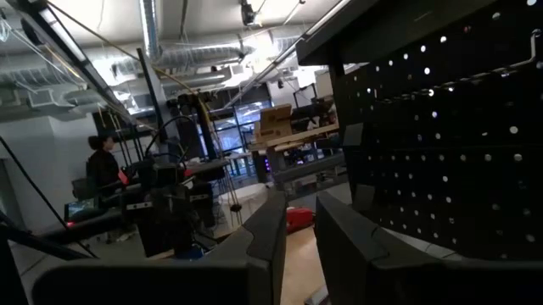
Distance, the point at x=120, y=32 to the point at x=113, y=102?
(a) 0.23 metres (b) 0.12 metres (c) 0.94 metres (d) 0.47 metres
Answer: c
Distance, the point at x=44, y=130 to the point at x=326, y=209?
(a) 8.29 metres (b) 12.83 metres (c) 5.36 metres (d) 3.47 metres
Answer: c
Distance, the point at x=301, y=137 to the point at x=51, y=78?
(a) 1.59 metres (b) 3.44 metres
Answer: b
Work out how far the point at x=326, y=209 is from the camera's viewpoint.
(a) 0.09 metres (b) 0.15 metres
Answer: a
